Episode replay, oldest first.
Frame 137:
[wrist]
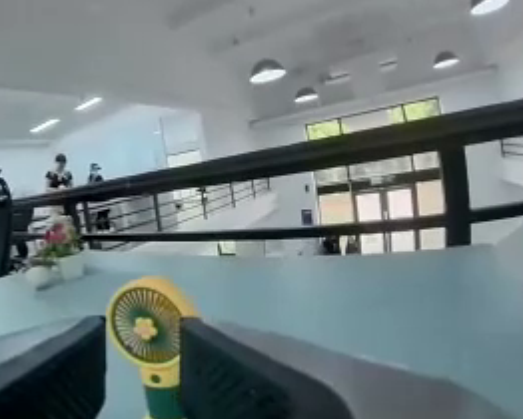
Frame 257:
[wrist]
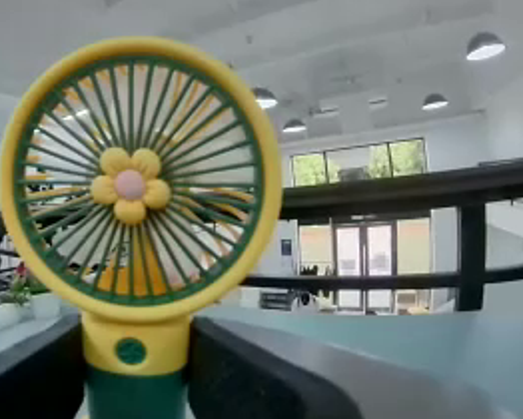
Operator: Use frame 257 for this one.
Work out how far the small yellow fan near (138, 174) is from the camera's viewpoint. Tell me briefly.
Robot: It's roughly 0.07 metres from the lens.
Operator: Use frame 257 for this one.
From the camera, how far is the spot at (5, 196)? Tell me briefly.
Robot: Looks like 0.06 metres.
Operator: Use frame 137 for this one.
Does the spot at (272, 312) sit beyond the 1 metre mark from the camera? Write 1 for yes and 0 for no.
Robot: 0
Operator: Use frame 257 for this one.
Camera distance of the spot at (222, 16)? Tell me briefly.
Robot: Estimated at 3.63 metres.
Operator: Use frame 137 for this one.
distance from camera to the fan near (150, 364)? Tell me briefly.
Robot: Looks like 0.23 metres.
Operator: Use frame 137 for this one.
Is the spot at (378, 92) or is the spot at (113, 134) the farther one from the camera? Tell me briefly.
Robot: The spot at (378, 92) is further.
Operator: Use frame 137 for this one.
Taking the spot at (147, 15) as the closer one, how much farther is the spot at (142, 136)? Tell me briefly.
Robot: The gap is 1.12 metres.
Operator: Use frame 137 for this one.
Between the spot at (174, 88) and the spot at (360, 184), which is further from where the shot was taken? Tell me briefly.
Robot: The spot at (360, 184) is further.
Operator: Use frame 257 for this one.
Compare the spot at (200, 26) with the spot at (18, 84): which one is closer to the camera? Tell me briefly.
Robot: The spot at (18, 84) is closer to the camera.
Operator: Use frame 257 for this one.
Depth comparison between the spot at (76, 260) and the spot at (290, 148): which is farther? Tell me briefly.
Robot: Looks like the spot at (290, 148).
